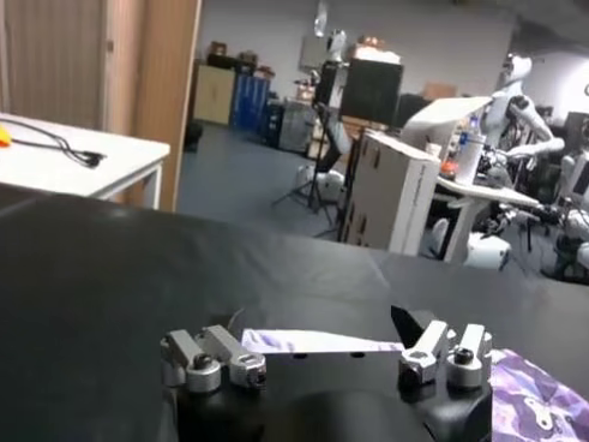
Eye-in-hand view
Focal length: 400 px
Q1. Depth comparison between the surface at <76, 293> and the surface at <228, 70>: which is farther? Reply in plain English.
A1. The surface at <228, 70> is further away.

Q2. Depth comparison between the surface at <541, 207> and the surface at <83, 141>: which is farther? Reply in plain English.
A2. The surface at <541, 207> is further away.

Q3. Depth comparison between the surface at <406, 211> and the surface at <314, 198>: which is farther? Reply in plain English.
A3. The surface at <314, 198> is further away.

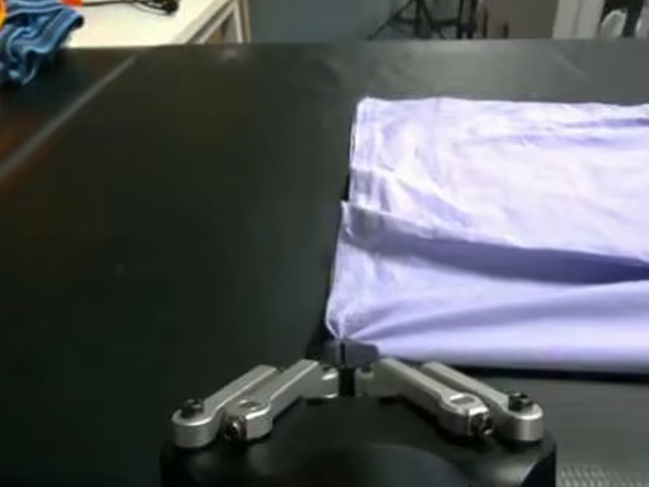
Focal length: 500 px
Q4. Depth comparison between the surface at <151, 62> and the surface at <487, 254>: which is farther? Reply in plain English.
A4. The surface at <151, 62> is further away.

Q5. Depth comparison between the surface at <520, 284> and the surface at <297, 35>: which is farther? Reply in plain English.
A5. The surface at <297, 35> is further away.

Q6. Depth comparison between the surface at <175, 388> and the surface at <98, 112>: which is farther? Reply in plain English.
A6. The surface at <98, 112> is further away.

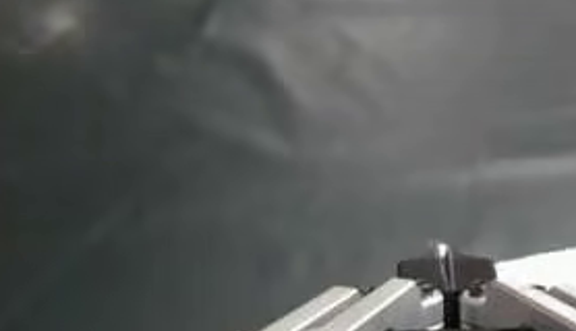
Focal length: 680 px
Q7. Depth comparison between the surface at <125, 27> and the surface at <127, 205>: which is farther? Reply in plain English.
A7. The surface at <125, 27> is further away.

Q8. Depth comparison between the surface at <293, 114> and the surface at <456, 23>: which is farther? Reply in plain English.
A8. The surface at <456, 23> is further away.

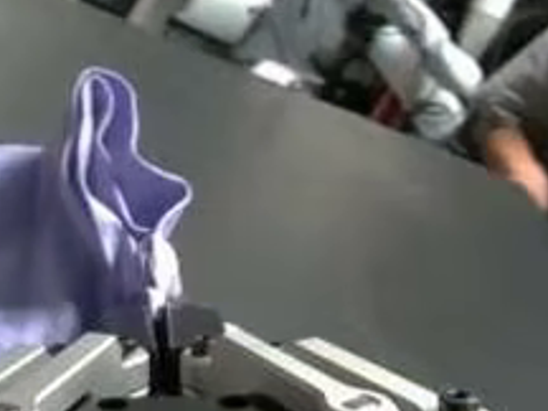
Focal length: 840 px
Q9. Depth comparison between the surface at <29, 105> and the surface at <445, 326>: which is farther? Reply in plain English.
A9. The surface at <445, 326> is further away.

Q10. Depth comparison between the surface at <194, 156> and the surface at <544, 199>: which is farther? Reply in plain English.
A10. The surface at <544, 199> is further away.

